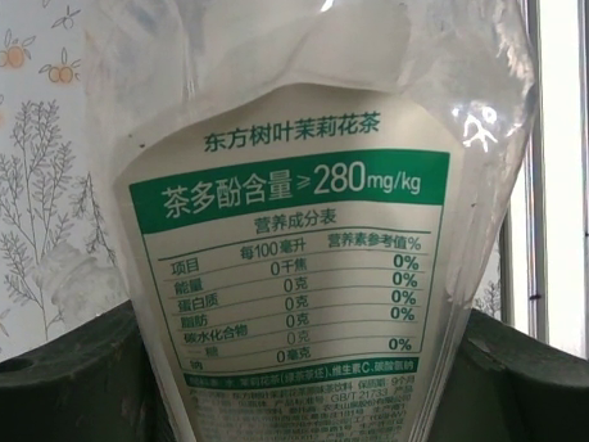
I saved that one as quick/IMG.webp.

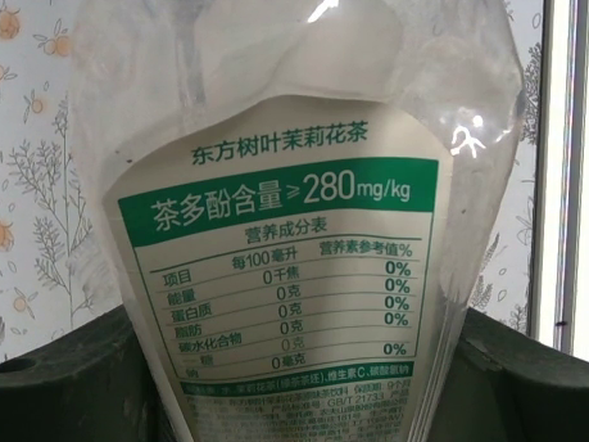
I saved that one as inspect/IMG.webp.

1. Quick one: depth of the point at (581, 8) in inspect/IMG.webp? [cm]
26.5
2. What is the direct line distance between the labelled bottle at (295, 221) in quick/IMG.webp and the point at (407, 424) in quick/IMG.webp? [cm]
4.9
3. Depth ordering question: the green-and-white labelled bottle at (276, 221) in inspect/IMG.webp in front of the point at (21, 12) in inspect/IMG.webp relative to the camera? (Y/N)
Y
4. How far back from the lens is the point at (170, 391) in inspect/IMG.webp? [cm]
8.3
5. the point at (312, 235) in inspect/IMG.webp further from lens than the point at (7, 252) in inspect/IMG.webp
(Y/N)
N
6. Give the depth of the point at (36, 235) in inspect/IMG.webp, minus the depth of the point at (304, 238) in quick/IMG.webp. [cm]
26.7
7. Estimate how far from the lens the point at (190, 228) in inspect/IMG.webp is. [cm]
6.6
